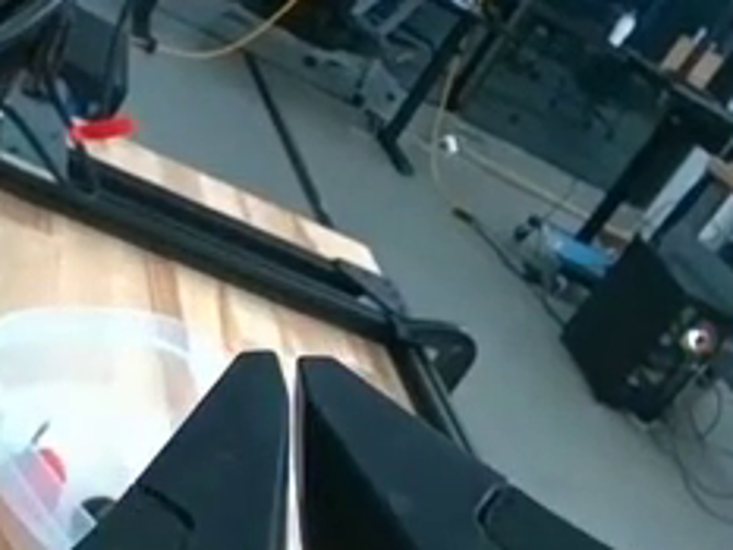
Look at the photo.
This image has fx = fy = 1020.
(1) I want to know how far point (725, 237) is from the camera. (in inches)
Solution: 159.3
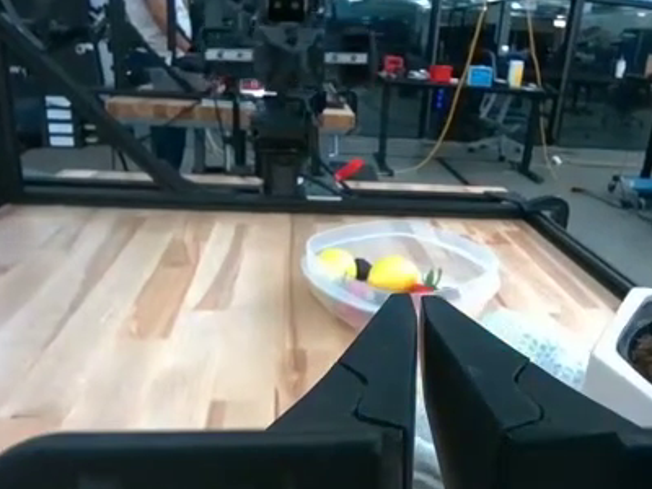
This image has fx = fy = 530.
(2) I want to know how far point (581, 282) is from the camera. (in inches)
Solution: 22.8
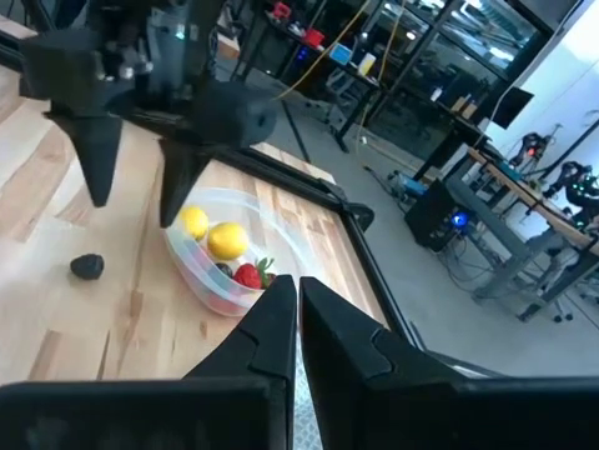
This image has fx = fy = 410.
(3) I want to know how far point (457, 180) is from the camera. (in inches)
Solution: 148.1
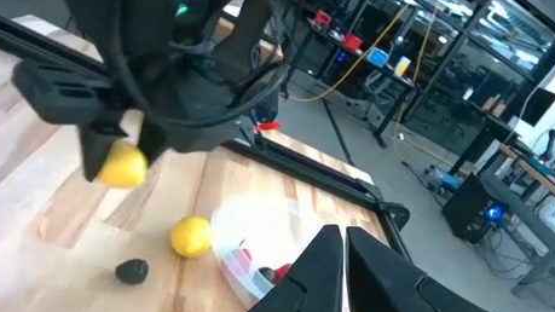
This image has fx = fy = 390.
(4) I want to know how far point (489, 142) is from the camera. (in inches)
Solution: 166.2
